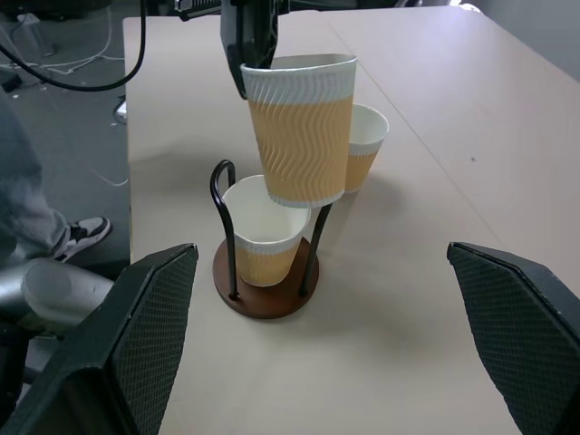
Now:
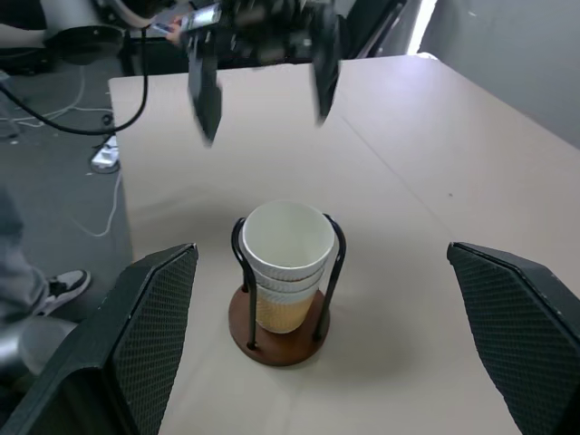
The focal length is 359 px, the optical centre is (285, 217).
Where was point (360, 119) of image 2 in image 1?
[383, 72]
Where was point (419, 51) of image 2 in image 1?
[461, 2]
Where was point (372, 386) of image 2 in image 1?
[354, 347]
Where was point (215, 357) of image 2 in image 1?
[196, 304]
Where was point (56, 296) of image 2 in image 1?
[77, 241]
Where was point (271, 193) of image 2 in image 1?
hidden
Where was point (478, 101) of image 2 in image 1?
[521, 59]
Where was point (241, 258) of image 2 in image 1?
[215, 201]
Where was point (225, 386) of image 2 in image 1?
[202, 333]
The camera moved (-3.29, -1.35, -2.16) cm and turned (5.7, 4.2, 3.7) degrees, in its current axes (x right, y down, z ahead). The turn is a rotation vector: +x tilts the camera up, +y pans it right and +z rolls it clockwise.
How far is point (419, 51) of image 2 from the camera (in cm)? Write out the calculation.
Same point in image 1: (461, 2)
Lens distortion: small
Corrected for the turn = (461, 2) rotated by (-5.7, -4.2, -3.7) degrees = (410, 44)
Parallax in x = 410 − 419 = -9 px, too small to triangulate
Depth by eye ≈ 110.5 cm
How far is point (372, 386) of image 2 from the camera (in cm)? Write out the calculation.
Same point in image 1: (354, 347)
Lens distortion: small
Corrected for the turn = (354, 347) rotated by (-5.7, -4.2, -3.7) degrees = (339, 383)
Parallax in x = 339 − 372 = -33 px
Pixels from centre = 339 − 285 = 54 px
Depth = (focal length × move right − pixels from centre × move ahead) / parallax = (359 × (-3.29) − 54 × (-2.16)) / (-33) = (-1181.11 − (-116.64)) / (-33) = -1064.47 / (-33) = 32.3 cm
